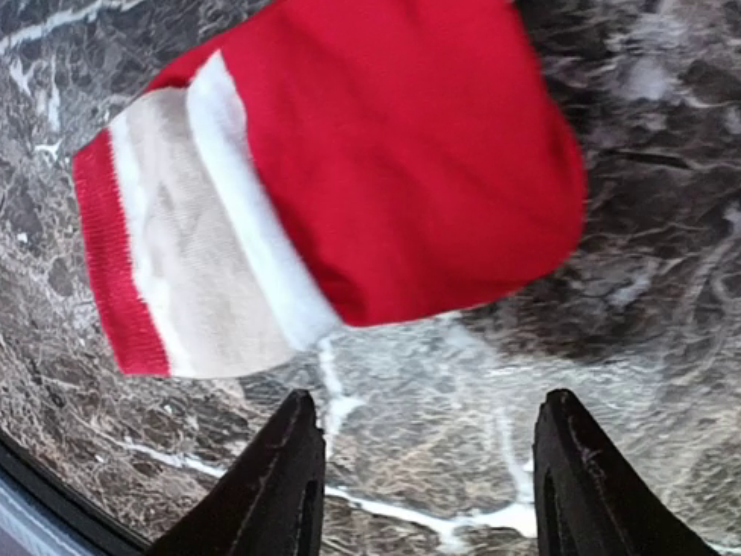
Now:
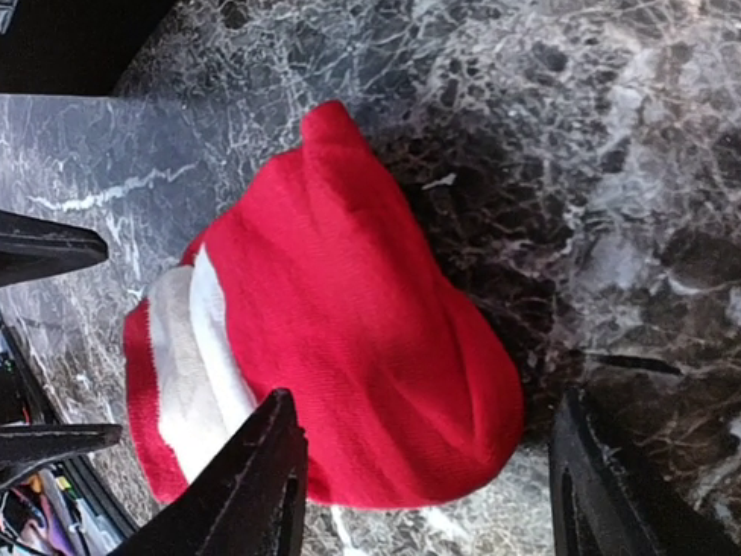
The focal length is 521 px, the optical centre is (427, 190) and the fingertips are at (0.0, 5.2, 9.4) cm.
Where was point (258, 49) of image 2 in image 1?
out of view
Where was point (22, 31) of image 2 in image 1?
out of view
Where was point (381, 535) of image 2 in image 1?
[384, 371]
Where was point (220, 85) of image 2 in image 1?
out of view
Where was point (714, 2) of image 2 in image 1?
out of view
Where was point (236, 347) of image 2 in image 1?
[261, 159]
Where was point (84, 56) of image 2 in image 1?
out of view
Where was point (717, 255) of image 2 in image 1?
[722, 81]
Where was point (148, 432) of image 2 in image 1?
[115, 286]
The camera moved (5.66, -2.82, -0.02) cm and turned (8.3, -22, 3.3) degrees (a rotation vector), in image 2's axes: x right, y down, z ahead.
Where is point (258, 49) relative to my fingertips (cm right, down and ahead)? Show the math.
Match in image 1: out of view, so can't triangulate
Estimated depth: about 14.3 cm
Right of the camera: about -4.9 cm
Down from the camera: about -4.1 cm
Offset = (right, down, depth) - fingertips = (-4.9, -4.1, 14.3) - (0.0, 5.2, 9.4) = (-4.9, -9.3, 4.9) cm
Between the fingers? no
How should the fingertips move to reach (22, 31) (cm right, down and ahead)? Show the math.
Match in image 1: out of view, so can't triangulate
Estimated depth: about 14.4 cm
Right of the camera: about -14.8 cm
Down from the camera: about -5.8 cm
Offset = (right, down, depth) - fingertips = (-14.8, -5.8, 14.4) - (0.0, 5.2, 9.4) = (-14.8, -11.0, 5.0) cm
Between the fingers? no
